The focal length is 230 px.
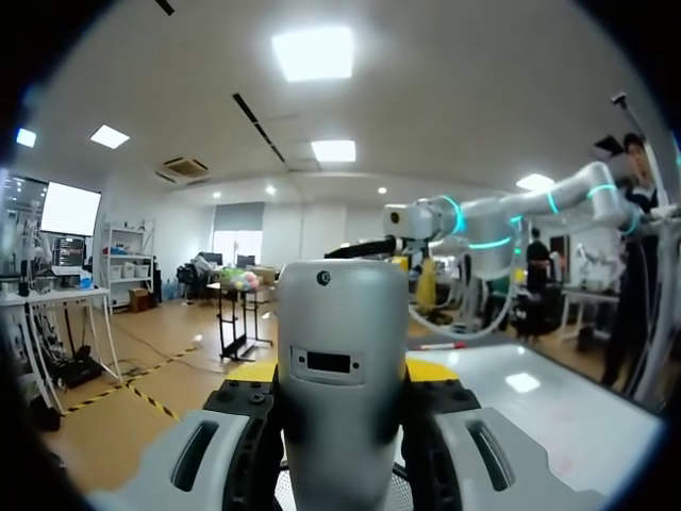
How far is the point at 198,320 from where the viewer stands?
291.0 cm

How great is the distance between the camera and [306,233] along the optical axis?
4728 mm

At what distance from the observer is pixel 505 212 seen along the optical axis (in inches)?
15.48

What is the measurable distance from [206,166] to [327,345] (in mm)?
4307

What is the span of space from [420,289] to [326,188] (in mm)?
2684

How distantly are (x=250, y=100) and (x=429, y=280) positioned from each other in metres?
3.575

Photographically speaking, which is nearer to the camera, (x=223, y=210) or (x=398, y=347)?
(x=398, y=347)

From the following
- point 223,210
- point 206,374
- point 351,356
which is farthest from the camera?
point 223,210

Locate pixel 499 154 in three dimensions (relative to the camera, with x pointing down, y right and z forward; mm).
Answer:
(-1610, 2271, 2480)

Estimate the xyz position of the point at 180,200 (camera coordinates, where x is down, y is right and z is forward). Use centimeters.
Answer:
(-145.1, -381.3, 402.0)

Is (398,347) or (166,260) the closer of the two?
(398,347)

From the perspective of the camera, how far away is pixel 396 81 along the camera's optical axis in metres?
1.559

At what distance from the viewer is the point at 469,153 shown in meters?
2.673

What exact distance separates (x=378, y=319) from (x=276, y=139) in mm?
3260

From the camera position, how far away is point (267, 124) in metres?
2.269

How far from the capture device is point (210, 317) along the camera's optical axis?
3.182 m

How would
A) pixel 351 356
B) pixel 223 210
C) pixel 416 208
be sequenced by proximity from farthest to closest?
1. pixel 223 210
2. pixel 416 208
3. pixel 351 356

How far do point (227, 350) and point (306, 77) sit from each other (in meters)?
2.702

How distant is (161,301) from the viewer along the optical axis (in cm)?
347.4

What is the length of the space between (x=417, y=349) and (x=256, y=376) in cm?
55.3

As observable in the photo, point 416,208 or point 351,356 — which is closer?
point 351,356

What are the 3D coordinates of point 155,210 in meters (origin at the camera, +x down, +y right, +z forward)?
(-1.110, -3.948, 3.345)

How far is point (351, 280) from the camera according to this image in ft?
0.235
